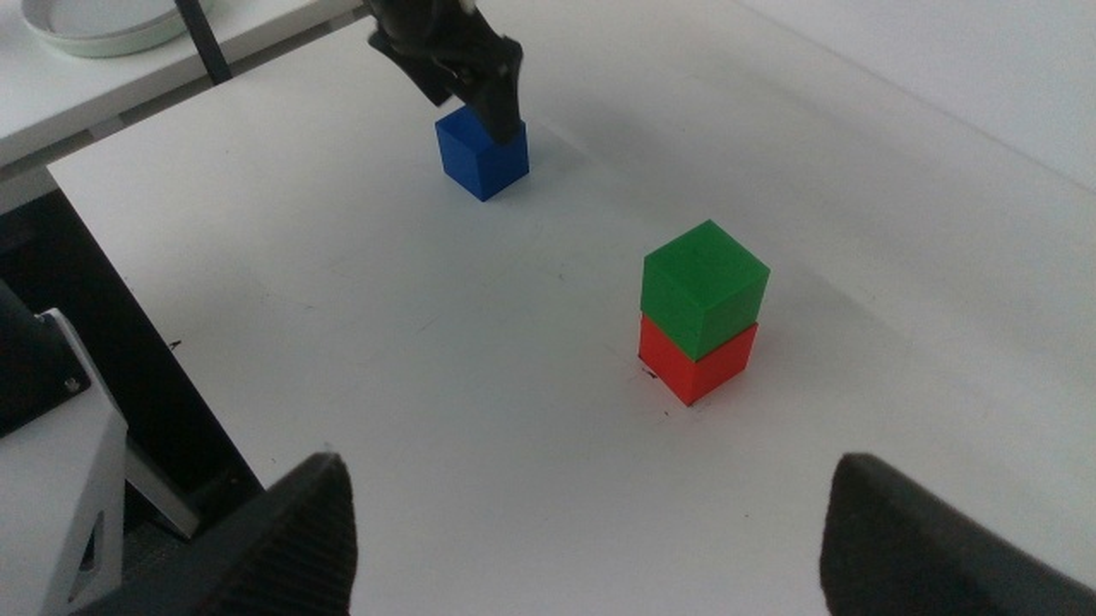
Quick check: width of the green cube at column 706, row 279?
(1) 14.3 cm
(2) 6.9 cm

(2) 6.9 cm

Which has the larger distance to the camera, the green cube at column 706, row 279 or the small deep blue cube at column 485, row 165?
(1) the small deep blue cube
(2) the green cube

(1) the small deep blue cube

